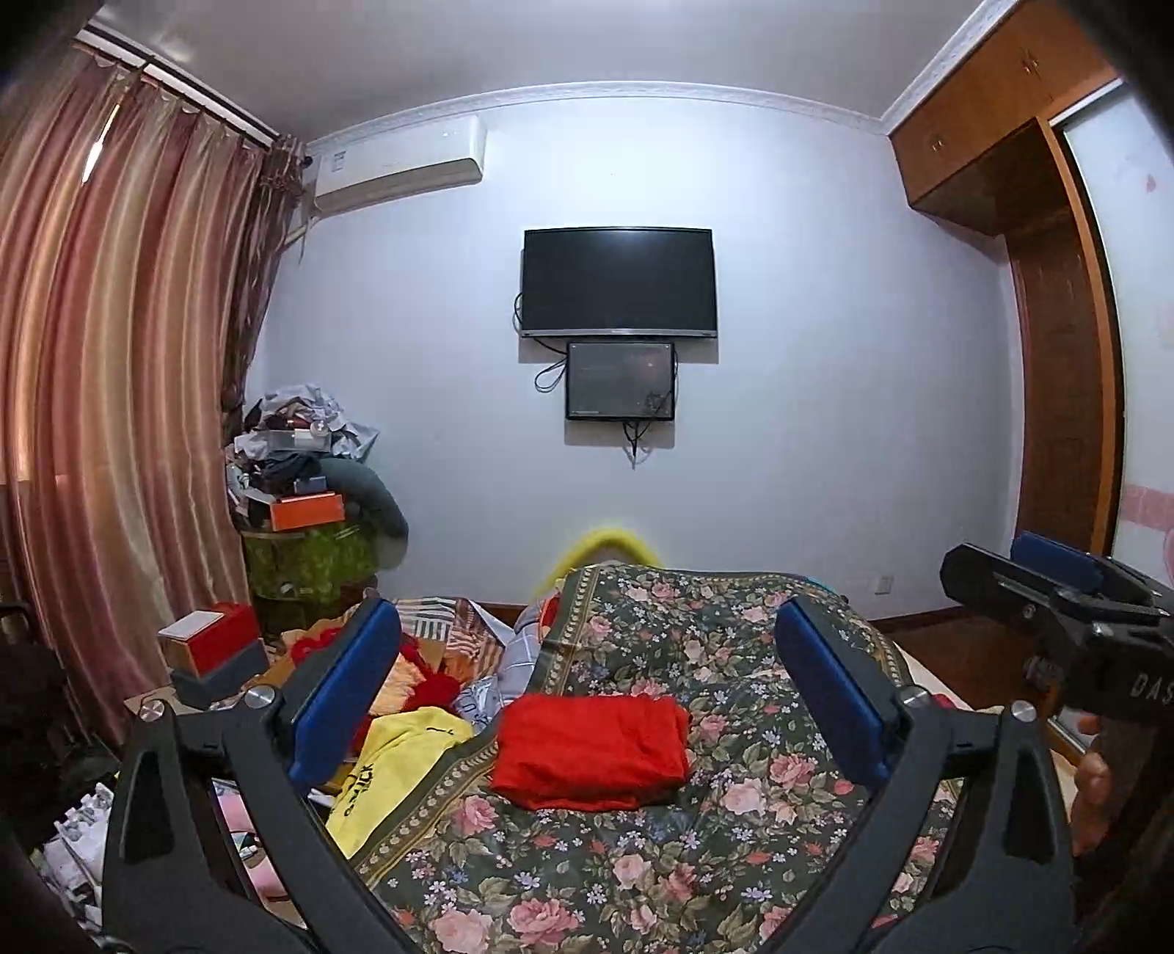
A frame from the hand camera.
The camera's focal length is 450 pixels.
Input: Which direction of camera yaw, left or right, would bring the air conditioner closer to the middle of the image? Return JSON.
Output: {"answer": "left"}
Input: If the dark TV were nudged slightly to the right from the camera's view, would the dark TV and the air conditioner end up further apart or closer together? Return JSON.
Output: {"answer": "further apart"}
